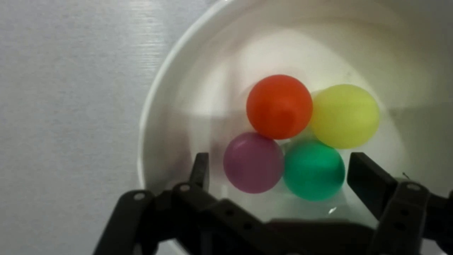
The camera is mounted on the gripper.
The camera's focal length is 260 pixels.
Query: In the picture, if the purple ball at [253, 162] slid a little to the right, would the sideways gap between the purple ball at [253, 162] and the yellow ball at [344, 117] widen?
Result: no
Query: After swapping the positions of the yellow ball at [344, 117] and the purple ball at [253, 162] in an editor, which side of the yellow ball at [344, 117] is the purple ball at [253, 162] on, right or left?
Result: right
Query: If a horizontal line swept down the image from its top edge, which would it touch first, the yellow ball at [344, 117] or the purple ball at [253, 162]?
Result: the yellow ball
